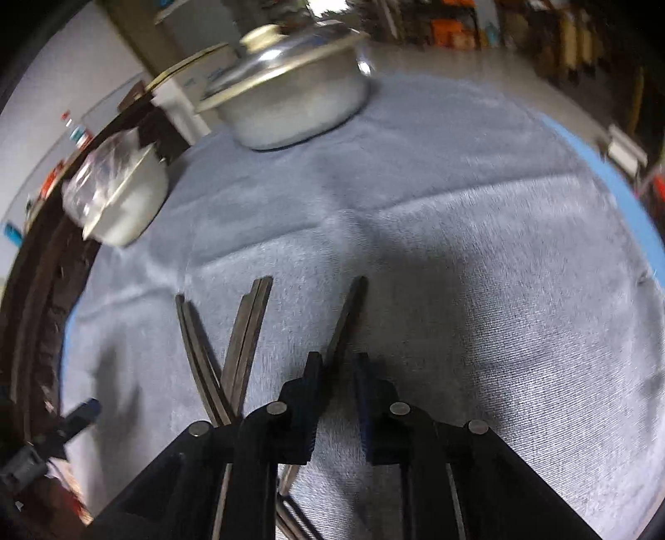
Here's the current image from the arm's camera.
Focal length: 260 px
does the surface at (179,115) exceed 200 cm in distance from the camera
Nope.
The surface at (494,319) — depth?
About 11.0 cm from the camera.
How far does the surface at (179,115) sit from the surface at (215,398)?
About 163.4 cm, straight-line.
